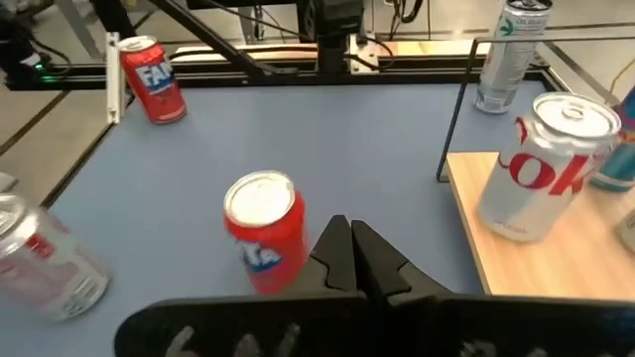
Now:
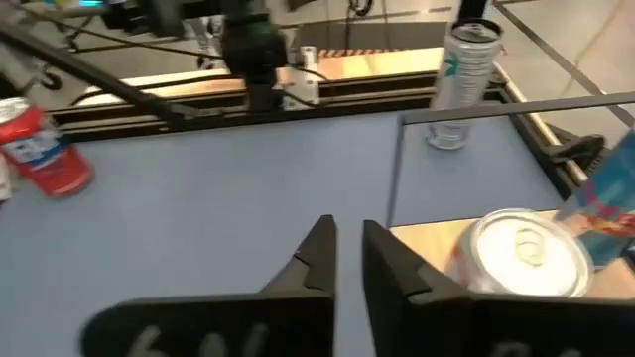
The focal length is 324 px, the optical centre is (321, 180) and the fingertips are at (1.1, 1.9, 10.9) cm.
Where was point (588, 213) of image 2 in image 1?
[621, 130]
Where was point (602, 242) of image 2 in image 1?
[632, 154]
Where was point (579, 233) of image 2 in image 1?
[614, 148]
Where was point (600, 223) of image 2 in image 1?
[629, 135]
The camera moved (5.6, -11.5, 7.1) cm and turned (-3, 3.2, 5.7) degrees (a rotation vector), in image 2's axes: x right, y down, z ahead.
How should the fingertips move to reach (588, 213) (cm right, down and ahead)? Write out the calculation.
Match in image 1: (621, 130)
Lens distortion: small
Without the rotation = (621, 130) rotated by (3, -3.2, -5.7) degrees = (585, 88)
Parallax in y = 88 - 213 = -125 px
Pixels from centre = 88 - 180 = -92 px
Depth = (focal length · move down - pixels from centre · move ahead) / parallax = (324 · (-11.5) - (-92) · 7.1) / (-125) = (-3726 - (-653.2)) / (-125) = -3072.8 / (-125) = 24.6 cm
Right of the camera ≈ 20.6 cm
Down from the camera ≈ 2.6 cm
Offset = (right, down, depth) - fingertips = (20.6, 2.6, 24.6) - (1.1, 1.9, 10.9) = (19.5, 0.7, 13.7) cm
If I closed now, would that point be between the fingertips? no
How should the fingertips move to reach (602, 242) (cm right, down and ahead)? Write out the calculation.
Match in image 1: (632, 154)
Lens distortion: small
Without the rotation = (632, 154) rotated by (3, -3.2, -5.7) degrees = (597, 110)
Parallax in y = 110 - 242 = -132 px
Pixels from centre = 110 - 180 = -70 px
Depth = (focal length · move down - pixels from centre · move ahead) / parallax = (324 · (-11.5) - (-70) · 7.1) / (-132) = (-3726 - (-497)) / (-132) = -3229 / (-132) = 24.5 cm
Right of the camera ≈ 21.5 cm
Down from the camera ≈ 4.8 cm
Offset = (right, down, depth) - fingertips = (21.5, 4.8, 24.5) - (1.1, 1.9, 10.9) = (20.4, 2.9, 13.6) cm
If I closed now, would that point be between the fingertips? no
